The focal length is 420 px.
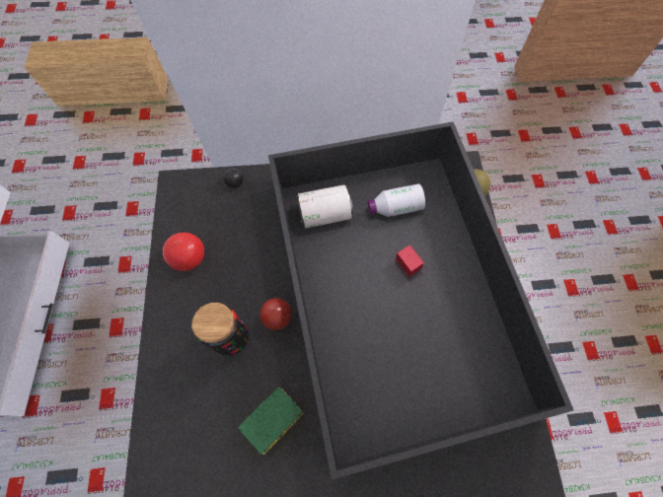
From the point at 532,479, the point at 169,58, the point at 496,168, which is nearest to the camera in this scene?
the point at 532,479

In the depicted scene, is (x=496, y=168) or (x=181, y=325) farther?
(x=496, y=168)

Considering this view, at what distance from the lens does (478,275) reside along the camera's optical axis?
0.878m

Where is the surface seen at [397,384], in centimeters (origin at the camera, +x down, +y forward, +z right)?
(25.7, 79.7, 12.5)

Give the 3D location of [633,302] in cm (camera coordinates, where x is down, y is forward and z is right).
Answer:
(21.2, 158.7, 118.9)

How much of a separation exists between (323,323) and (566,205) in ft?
4.670

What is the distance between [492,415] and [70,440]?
139.8 centimetres

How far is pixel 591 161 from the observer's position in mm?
1855

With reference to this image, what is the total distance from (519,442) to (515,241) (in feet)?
3.659

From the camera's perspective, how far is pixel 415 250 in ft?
2.970

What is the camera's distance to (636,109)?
77.40 inches

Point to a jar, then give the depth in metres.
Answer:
(220, 328), 0.728 metres

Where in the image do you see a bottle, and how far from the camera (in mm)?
(398, 201), 894 mm

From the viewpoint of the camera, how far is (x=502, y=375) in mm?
795

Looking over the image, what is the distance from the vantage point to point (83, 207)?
1.835 m

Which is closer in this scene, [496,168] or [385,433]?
[385,433]

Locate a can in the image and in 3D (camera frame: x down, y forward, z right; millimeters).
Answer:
(325, 206), at (-86, 877, -12)

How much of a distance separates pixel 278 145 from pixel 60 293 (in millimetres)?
1018

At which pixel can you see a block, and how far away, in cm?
[409,260], 85.9 cm

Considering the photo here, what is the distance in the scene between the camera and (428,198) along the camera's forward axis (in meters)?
0.956

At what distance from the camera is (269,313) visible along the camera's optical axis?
80.8 centimetres
